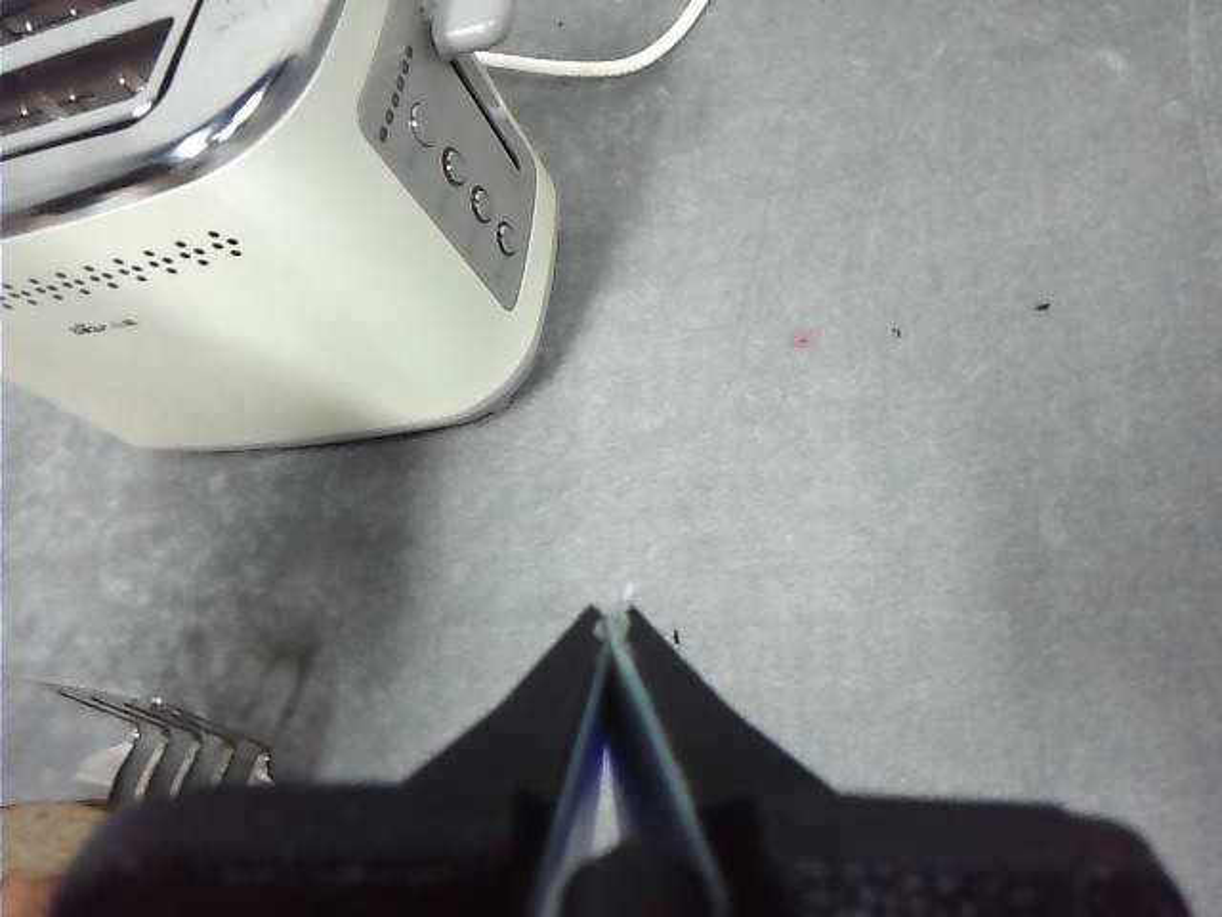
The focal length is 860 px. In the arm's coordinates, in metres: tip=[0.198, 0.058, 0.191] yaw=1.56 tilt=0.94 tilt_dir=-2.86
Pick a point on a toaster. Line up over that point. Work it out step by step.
Toaster: at (249, 287)
Where the gripper would land: (819, 795)
Gap right in the image ≈ -0.151 m
Gap up in the image ≈ 0.145 m
Image right, in the arm's axes = (cos(yaw), sin(yaw)) = (cos(1.56), sin(1.56)) = (0.011, 1.000)
Image up, in the arm's axes = (-sin(yaw), cos(yaw)) = (-1.000, 0.011)
Move = gap right × image right + gap up × image up = -0.151 × (0.011, 1.000) + 0.145 × (-1.000, 0.011) = (-0.147, -0.149) m
New position = tip + move = (0.198, 0.058) + (-0.147, -0.149) = (0.051, -0.091) m
Length of the move = √((-0.147)² + (-0.149)²) = 0.209 m
Lined up before moving (within 0.02 m)? 0.209 ≥ 0.02, so no
